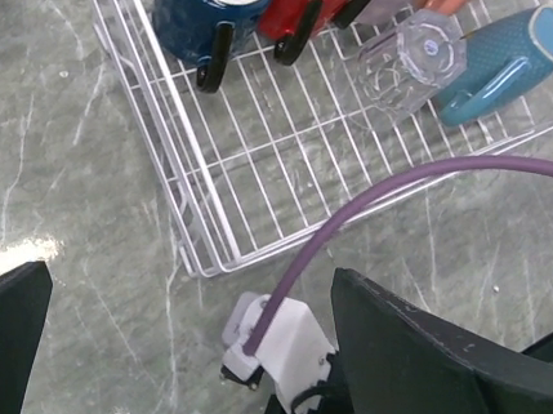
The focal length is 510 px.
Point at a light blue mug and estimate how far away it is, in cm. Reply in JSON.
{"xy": [516, 52], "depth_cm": 43.2}
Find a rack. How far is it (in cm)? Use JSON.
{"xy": [258, 159], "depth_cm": 49.7}
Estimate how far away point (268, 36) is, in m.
0.47
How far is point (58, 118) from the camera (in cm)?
44.9
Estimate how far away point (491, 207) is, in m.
0.57
